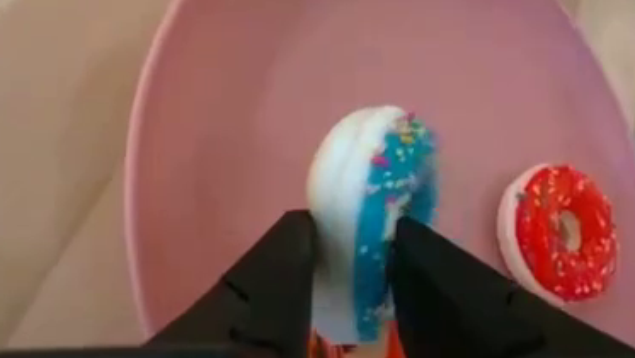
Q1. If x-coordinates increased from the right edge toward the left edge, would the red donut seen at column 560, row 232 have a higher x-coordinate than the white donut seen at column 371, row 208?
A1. no

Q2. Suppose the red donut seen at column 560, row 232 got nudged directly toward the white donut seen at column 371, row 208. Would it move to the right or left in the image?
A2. left

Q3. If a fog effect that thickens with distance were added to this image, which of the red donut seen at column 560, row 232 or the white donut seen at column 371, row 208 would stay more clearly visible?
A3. the white donut

